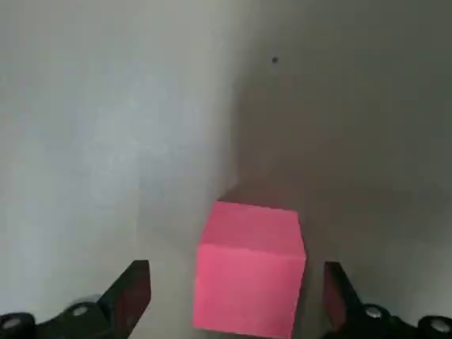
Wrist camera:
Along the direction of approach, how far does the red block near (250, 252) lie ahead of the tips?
1.1 centimeters.
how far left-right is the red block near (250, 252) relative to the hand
0.6 centimeters right.
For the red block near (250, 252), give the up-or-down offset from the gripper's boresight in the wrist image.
0.3 centimeters up.
